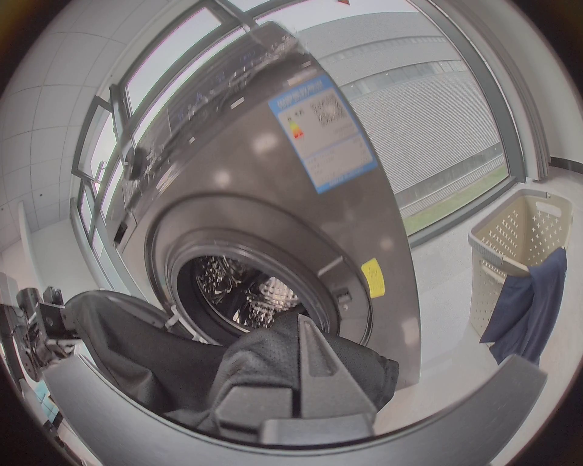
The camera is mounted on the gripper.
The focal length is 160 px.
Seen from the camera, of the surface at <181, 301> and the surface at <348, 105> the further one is the surface at <181, 301>.
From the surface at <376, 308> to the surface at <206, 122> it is 316 mm.
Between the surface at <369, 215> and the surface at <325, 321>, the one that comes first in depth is the surface at <369, 215>.
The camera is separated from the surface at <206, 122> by 144 mm.
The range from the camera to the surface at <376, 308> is 187 mm.
